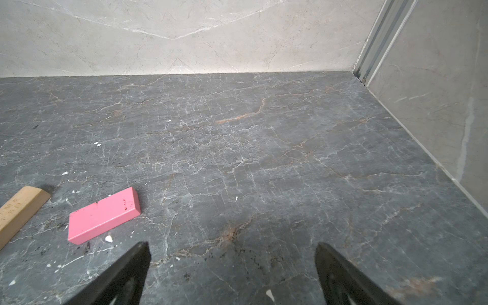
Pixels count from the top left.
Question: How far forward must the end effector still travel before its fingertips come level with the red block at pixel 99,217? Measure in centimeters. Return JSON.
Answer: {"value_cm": 5.9}

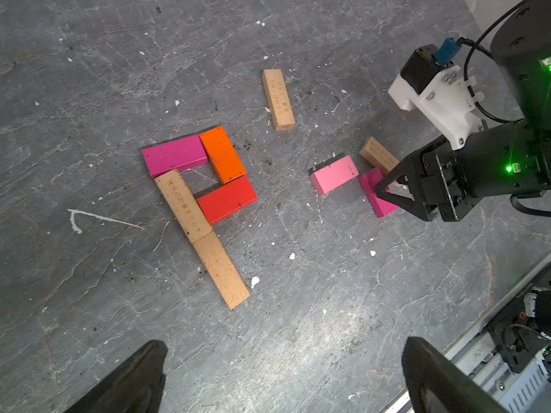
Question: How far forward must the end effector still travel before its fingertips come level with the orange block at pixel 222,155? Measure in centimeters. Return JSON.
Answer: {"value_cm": 22.1}

